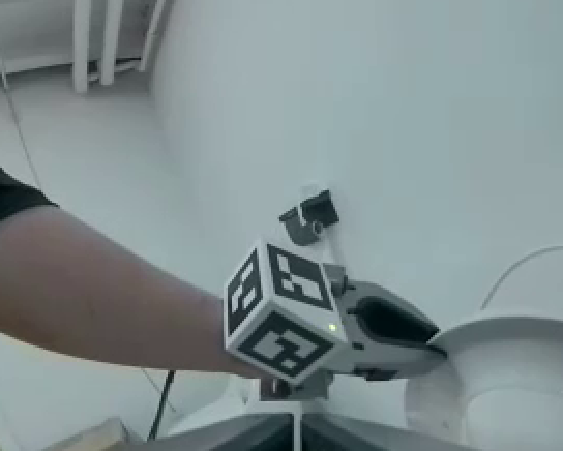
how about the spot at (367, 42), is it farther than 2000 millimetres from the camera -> nope
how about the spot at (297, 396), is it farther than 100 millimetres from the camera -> yep
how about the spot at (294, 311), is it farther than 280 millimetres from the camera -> nope
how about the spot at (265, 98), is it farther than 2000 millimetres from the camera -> nope
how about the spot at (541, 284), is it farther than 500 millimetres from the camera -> nope
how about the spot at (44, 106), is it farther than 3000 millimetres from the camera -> nope
